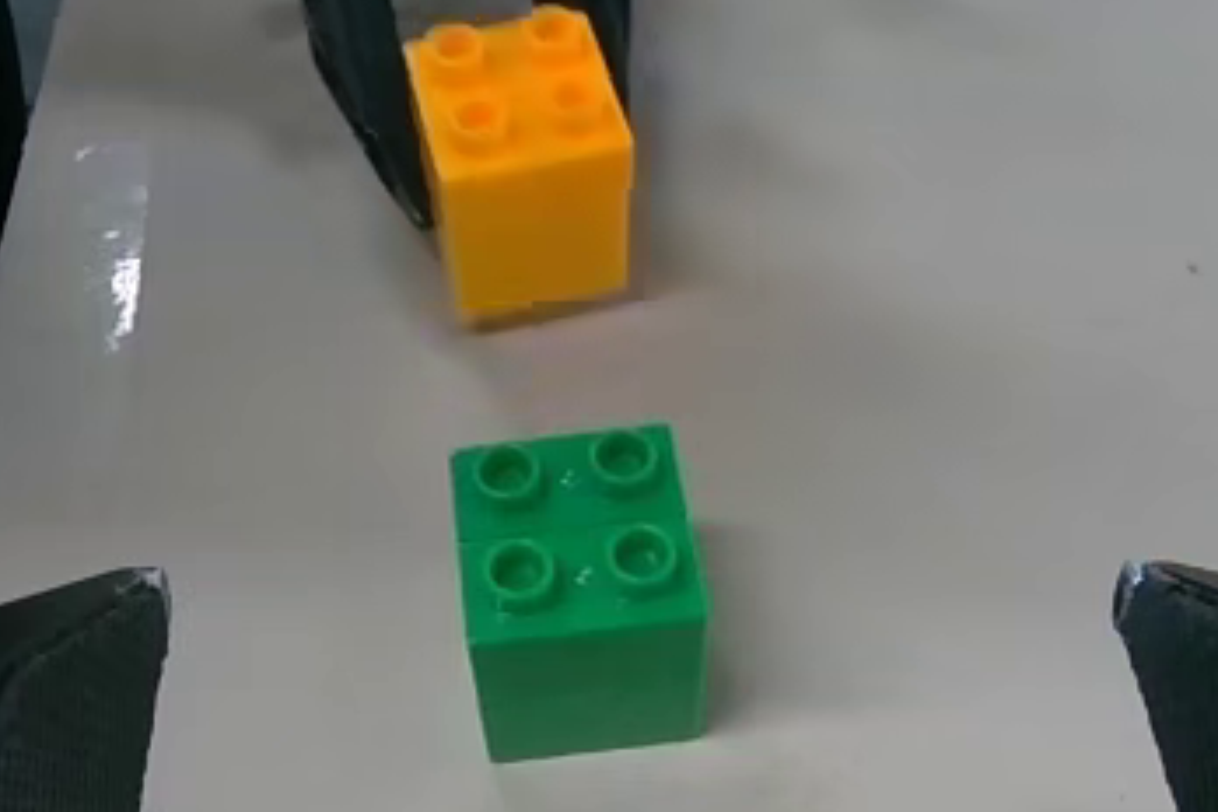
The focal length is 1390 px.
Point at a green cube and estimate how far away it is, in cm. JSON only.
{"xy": [575, 537], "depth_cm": 17.5}
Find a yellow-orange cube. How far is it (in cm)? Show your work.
Location: (526, 138)
Endpoints: (504, 21), (558, 307)
Size in pixels = √((558 - 504)² + (307 - 21)²) = 291 px
Physical size ≈ 4.7 cm
Distance = focal length · physical size / size in pixels = 1390 · 4.7 / 291 = 22.5 cm
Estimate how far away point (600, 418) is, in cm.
22.9
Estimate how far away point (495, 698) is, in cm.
17.8
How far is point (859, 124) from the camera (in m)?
0.267
